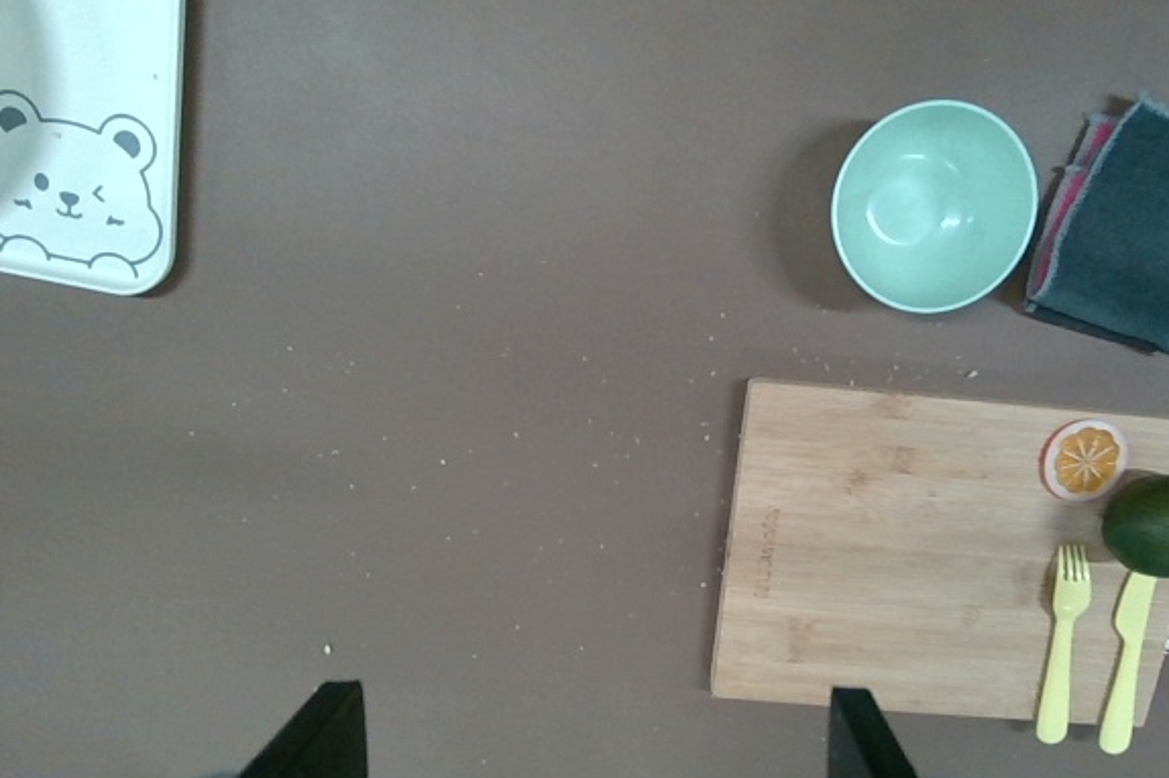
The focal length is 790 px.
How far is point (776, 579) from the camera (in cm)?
55.2
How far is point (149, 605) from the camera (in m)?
0.572
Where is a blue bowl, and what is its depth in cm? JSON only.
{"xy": [933, 196], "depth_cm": 48.8}
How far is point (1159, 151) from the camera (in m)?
0.483
